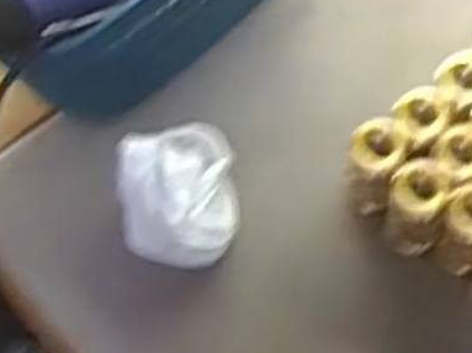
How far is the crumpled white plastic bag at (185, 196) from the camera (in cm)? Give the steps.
Edges: (185, 123), (185, 269)
Real size ≈ 8.5 cm
Apparent size = 269 - 123 = 146 px
Focal length ≈ 940 px
Depth = focal length * real size / apparent size = 940 * 8.5 / 146 = 54.7 cm
